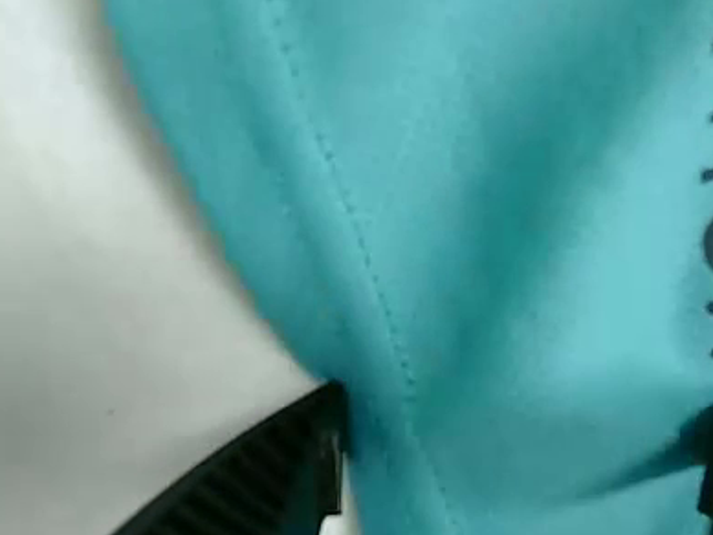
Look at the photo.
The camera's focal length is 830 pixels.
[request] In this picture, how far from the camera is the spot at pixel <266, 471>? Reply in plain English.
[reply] It's roughly 108 mm from the lens.
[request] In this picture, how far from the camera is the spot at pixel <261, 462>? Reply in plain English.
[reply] It's roughly 109 mm from the lens.
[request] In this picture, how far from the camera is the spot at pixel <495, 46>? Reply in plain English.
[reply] It's roughly 99 mm from the lens.
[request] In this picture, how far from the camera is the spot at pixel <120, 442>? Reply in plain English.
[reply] It's roughly 129 mm from the lens.
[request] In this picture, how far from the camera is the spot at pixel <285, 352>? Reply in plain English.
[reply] It's roughly 123 mm from the lens.
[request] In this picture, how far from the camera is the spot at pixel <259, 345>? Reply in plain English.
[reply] It's roughly 123 mm from the lens.
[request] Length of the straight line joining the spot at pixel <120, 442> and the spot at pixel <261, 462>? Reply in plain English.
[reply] Looks like 31 mm.
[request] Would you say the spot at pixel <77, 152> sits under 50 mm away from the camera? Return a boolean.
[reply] False
